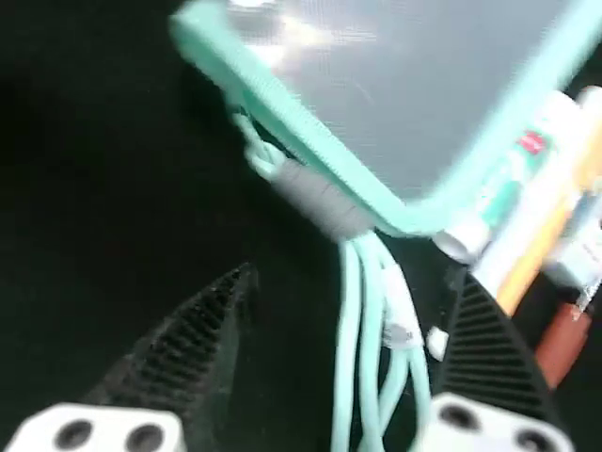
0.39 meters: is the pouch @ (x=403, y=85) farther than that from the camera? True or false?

false

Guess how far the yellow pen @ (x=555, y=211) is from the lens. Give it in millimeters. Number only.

181

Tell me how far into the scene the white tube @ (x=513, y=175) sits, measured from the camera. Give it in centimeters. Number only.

18.1

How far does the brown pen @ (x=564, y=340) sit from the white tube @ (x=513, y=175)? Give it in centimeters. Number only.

7.1

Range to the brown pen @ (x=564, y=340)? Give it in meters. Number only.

0.175

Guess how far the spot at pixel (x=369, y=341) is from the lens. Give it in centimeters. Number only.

15.8

